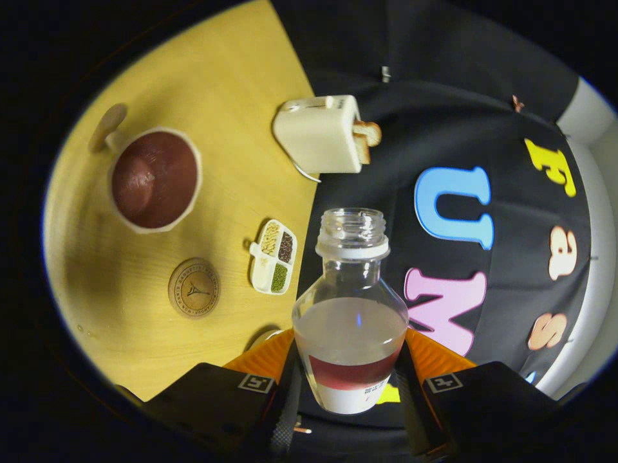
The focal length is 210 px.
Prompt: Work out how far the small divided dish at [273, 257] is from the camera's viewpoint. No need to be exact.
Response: Roughly 0.47 m.

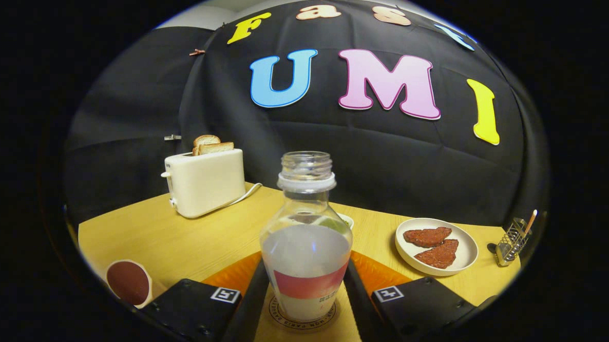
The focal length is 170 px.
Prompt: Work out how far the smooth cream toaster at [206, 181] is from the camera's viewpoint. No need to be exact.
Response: Roughly 0.36 m.

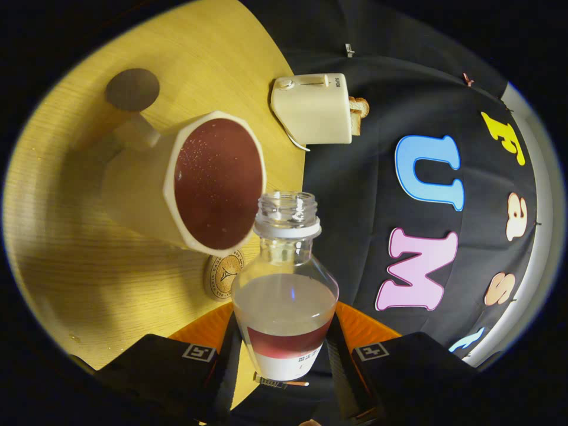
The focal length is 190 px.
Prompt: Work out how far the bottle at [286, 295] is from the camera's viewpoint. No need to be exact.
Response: Roughly 0.08 m.

